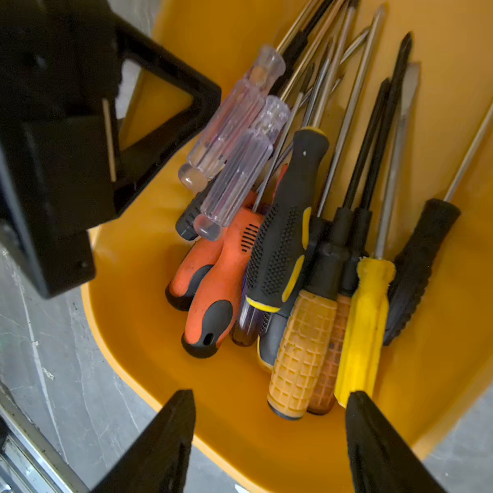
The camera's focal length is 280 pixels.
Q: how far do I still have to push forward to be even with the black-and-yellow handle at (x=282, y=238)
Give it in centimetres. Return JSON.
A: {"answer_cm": 5.2}
